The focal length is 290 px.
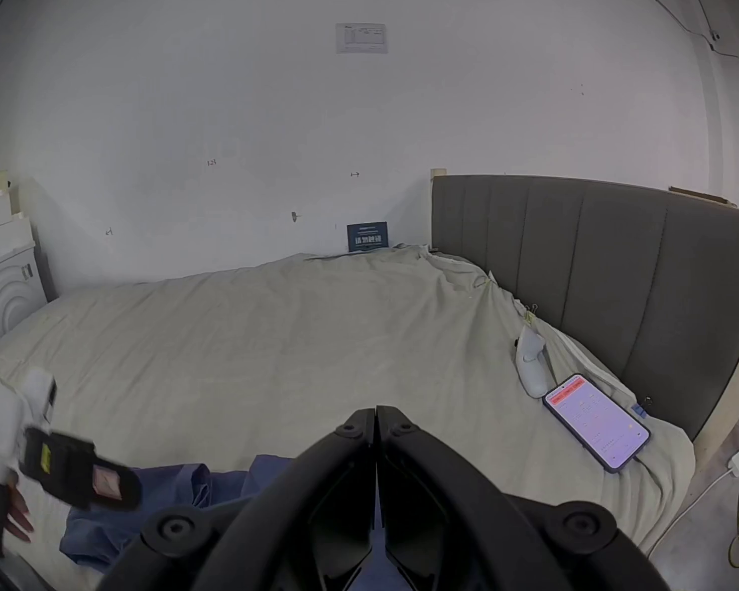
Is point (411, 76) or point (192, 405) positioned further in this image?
point (411, 76)

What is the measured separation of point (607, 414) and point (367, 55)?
4.569 feet

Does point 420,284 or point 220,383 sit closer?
point 220,383

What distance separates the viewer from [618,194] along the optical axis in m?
0.291

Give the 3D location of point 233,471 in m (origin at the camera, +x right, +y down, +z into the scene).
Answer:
(-0.171, 0.219, 0.288)

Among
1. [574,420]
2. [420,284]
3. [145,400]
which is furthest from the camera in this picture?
[420,284]

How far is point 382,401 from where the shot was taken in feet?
1.301

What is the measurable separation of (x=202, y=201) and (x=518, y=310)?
4.043 ft

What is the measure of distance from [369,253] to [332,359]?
2.299 feet

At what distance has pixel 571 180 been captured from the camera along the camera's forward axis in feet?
1.288

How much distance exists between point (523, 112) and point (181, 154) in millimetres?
1629

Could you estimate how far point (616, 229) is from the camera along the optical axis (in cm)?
30.6

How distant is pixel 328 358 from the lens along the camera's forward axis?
498 mm

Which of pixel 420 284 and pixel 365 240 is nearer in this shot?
pixel 420 284

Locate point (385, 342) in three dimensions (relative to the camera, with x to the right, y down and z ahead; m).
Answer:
(0.029, 0.087, 0.523)

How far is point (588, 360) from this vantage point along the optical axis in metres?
0.352

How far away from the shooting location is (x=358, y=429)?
87mm

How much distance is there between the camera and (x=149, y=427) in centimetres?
33.4

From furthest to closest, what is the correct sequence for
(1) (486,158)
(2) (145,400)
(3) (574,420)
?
(1) (486,158) → (2) (145,400) → (3) (574,420)

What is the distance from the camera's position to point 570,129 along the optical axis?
1164mm

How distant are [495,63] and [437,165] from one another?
65.0 cm

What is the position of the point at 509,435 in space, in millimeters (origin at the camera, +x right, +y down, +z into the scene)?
(176, 180, 307)

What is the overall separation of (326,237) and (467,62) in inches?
42.19
